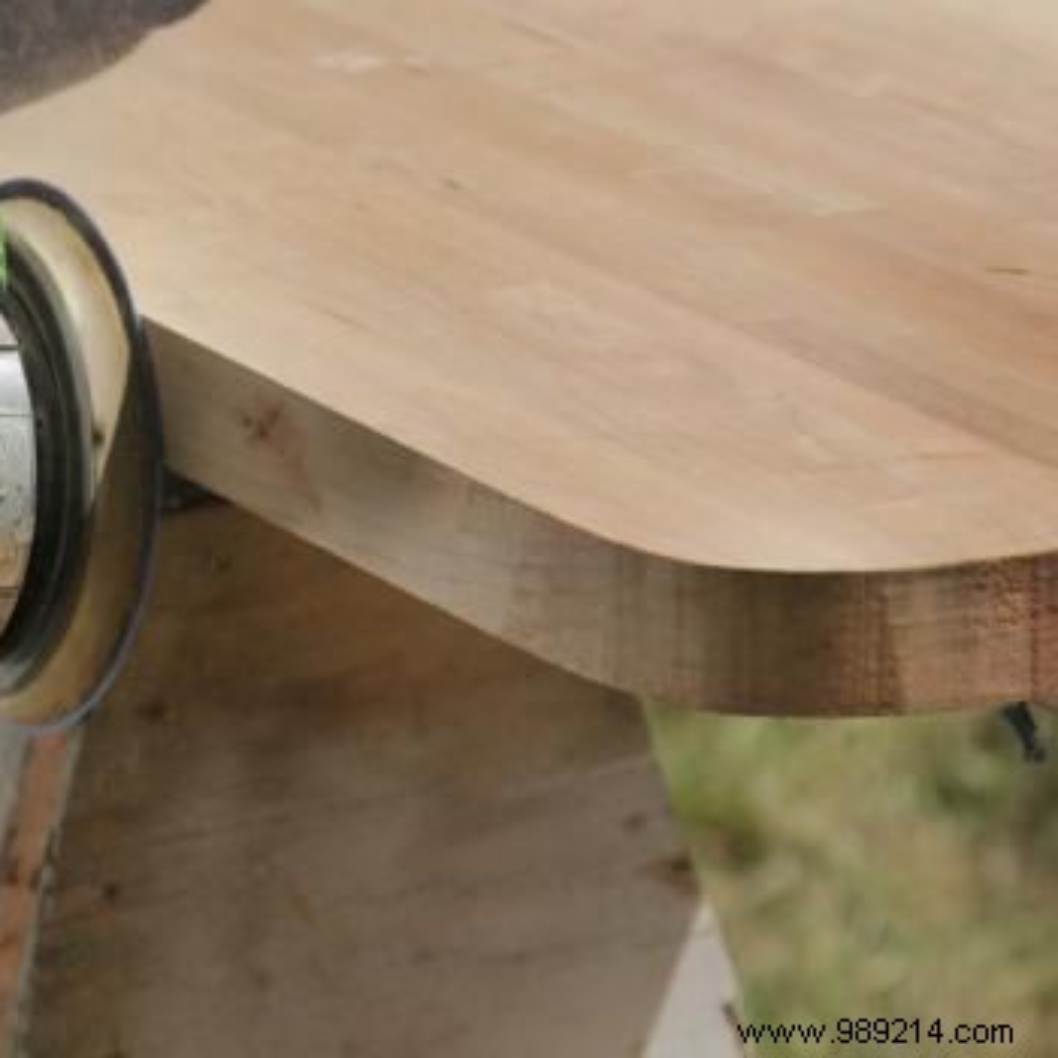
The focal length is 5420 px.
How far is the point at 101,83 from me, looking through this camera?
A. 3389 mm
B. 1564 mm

B

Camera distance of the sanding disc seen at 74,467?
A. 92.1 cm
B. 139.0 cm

B

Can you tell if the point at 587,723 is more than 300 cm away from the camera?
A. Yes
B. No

B

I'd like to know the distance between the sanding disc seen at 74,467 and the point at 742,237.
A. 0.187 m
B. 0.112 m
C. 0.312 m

A

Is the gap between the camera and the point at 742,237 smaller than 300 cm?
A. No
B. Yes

B

